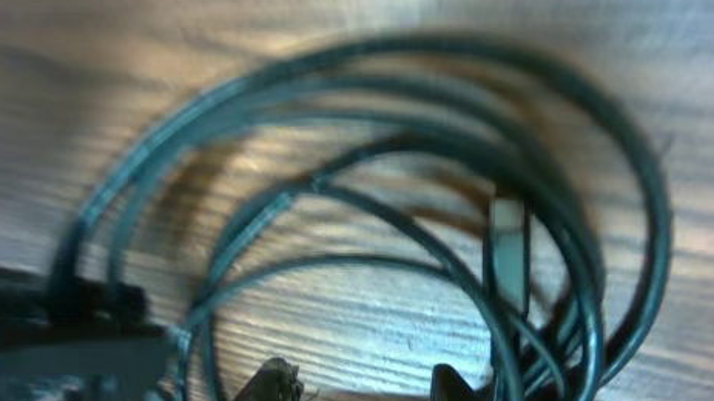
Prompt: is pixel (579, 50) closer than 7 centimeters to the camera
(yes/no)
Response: no

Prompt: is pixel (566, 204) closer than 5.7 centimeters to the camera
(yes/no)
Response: no

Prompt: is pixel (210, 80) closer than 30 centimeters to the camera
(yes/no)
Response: yes

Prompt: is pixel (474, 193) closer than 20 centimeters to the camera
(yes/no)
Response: yes

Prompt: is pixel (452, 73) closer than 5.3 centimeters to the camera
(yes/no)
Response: no

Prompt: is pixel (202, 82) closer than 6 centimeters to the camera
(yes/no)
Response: no

